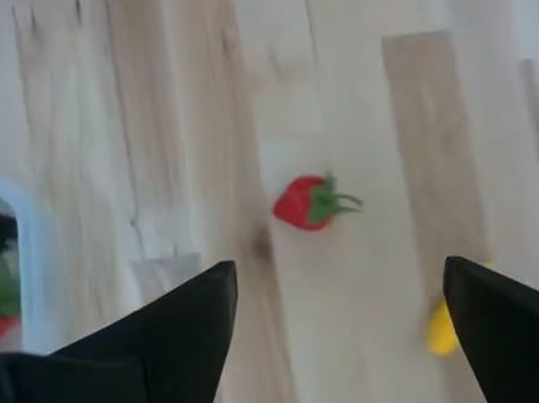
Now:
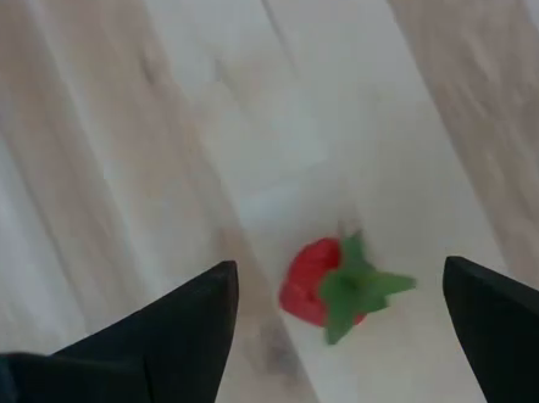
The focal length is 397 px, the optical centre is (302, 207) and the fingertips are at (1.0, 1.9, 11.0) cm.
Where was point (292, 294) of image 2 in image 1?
[281, 206]
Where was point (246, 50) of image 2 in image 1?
[292, 52]
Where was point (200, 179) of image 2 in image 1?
[241, 122]
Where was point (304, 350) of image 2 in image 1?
[279, 245]
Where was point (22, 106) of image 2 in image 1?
[132, 42]
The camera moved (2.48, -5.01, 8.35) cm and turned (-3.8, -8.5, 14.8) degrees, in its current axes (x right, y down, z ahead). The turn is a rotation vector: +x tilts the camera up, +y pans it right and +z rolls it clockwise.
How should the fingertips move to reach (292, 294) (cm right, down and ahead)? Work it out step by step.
Match in image 1: (281, 206)
Lens distortion: small
With the camera's turn undone = (281, 206) rotated by (3.8, 8.5, -14.8) degrees = (336, 178)
Shift in y = 178 - 294 = -116 px
Pixels from centre = 178 - 207 = -29 px
Depth = (focal length · move down - pixels from centre · move ahead) / shift = (397 · (-5.01) - (-29) · 8.35) / (-116) = (-1988.97 - (-242.15)) / (-116) = -1746.82 / (-116) = 15.1 cm
Right of the camera = (x - centre x) · depth / focal length = (292 - 302) · 15.1 / 397 = -0.4 cm
Down from the camera = (y - centre y) · depth / focal length = (294 - 207) · 15.1 / 397 = 3.3 cm
Offset = (right, down, depth) - fingertips = (-0.4, 3.3, 15.1) - (1.0, 1.9, 11.0) = (-1.4, 1.4, 4.1) cm
Between the fingers? no
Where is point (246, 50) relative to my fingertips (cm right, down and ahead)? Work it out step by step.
Match in image 1: (292, 52)
Lens distortion: small
With the camera's turn undone = (292, 52) rotated by (3.8, 8.5, -14.8) degrees = (307, 21)
Shift in x = 307 - 246 = 61 px
Pixels from centre = 307 - 302 = 5 px
Depth = (focal length · move right - pixels from centre · move ahead) / shift = (397 · 2.48 - 5 · 8.35) / 61 = (984.56 - 41.75) / 61 = 942.81 / 61 = 15.5 cm
Right of the camera = (x - centre x) · depth / focal length = (246 - 302) · 15.5 / 397 = -2.2 cm
Down from the camera = (y - centre y) · depth / focal length = (50 - 207) · 15.5 / 397 = -6.1 cm
Offset = (right, down, depth) - fingertips = (-2.2, -6.1, 15.5) - (1.0, 1.9, 11.0) = (-3.2, -8.0, 4.5) cm
Between the fingers? no
